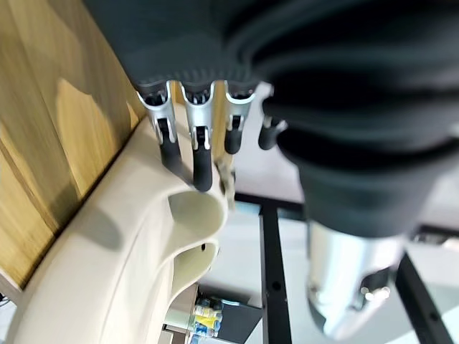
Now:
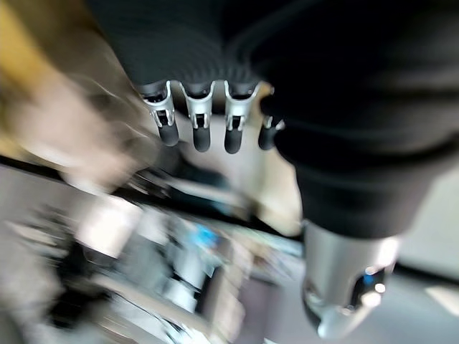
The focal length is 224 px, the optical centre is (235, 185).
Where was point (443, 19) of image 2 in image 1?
on the gripper
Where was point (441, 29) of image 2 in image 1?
on the gripper
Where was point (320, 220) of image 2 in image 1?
on the gripper
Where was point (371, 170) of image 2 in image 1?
on the gripper
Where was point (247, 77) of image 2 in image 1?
on the gripper
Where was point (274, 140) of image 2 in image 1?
on the gripper
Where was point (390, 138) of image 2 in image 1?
on the gripper
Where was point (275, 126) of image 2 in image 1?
on the gripper
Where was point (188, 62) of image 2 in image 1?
on the gripper
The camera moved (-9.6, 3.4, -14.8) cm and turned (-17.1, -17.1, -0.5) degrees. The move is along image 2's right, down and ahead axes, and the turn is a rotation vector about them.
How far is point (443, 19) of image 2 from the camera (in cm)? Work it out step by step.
Match in image 1: it moves with the camera, so can't triangulate
Depth by eye ≈ 3.8 cm
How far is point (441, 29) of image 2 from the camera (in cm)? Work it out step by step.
Match in image 1: it moves with the camera, so can't triangulate
Depth by eye ≈ 3.8 cm
